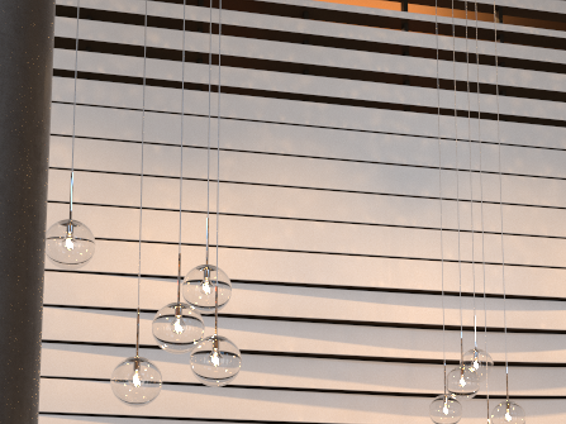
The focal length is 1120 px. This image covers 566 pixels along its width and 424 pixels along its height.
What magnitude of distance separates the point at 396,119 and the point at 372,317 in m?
1.15

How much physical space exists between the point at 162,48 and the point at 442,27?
1662 millimetres

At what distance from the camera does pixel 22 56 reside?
2.34 meters

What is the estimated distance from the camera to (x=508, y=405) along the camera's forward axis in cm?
523

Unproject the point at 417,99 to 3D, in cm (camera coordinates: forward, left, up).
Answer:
(646, -77, 64)

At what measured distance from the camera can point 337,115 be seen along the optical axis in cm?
633

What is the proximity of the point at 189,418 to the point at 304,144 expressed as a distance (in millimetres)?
1619

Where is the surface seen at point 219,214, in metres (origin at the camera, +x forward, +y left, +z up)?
(6.08, 0.33, -0.02)

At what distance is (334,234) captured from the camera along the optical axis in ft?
20.1

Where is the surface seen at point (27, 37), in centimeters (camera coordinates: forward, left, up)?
(236, 51, 34)

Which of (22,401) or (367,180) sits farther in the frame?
(367,180)

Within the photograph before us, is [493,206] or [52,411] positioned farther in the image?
[493,206]

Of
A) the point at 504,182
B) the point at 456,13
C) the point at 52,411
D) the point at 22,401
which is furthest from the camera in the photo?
the point at 456,13

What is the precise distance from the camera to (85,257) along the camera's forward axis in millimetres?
3808

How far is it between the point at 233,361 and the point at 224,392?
2.35 m

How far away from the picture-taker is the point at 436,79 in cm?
656

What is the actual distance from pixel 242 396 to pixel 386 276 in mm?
1024

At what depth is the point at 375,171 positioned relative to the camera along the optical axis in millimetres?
6276

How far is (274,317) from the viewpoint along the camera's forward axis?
600 cm

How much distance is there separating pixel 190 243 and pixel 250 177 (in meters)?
0.50

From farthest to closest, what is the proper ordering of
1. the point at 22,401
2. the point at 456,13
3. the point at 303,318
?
the point at 456,13
the point at 303,318
the point at 22,401

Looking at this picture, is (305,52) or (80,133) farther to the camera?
(305,52)

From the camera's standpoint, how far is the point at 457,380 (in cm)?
524
